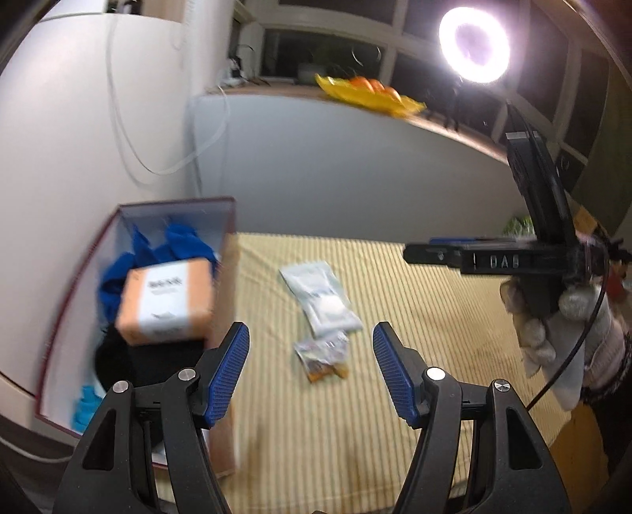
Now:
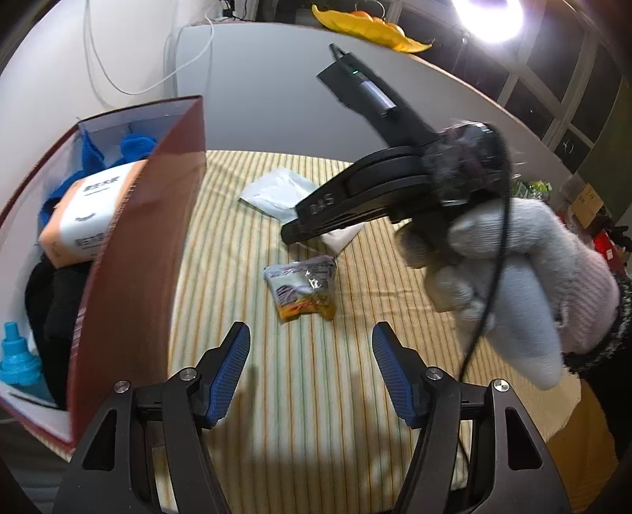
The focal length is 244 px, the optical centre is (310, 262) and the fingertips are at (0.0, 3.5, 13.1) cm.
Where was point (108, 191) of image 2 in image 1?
[177, 294]
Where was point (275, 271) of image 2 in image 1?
[304, 347]
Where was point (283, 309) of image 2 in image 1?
[312, 374]
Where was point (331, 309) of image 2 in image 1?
[345, 370]
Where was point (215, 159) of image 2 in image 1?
[244, 244]
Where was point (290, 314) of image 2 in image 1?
[317, 377]
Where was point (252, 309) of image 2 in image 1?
[290, 376]
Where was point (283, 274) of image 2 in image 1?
[310, 349]
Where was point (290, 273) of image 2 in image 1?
[315, 347]
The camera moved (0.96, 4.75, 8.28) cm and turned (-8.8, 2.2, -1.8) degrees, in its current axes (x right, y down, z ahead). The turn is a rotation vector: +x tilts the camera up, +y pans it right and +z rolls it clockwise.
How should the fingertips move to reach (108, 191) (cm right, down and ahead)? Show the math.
Match in image 1: (177, 294)
Lens distortion: too large to triangulate
Depth ≈ 13.1 cm
Right of the camera ≈ -15.4 cm
Down from the camera ≈ -5.4 cm
Offset = (right, down, depth) − fingertips = (-15.4, -5.4, 13.1) − (0.0, 3.5, 13.1) = (-15.4, -8.9, 0.0) cm
Between the fingers? no
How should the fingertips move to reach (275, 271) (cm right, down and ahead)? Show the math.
Match in image 1: (304, 347)
Lens distortion: too large to triangulate
Depth ≈ 19.4 cm
Right of the camera = (x − centre x) × depth ÷ focal length = (275 − 310) × 19.4 ÷ 244 = -2.8 cm
Down from the camera = (y − centre y) × depth ÷ focal length = (271 − 262) × 19.4 ÷ 244 = 0.7 cm
Offset = (right, down, depth) − fingertips = (-2.8, 0.7, 19.4) − (0.0, 3.5, 13.1) = (-2.8, -2.8, 6.3) cm
Between the fingers? no
